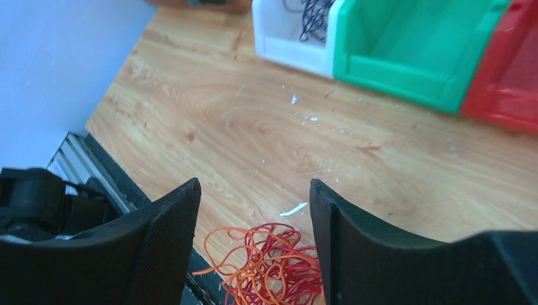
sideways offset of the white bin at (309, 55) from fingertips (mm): 53 right
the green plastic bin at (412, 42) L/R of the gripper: right
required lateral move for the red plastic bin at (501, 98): right
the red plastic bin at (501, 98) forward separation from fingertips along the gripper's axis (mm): 74
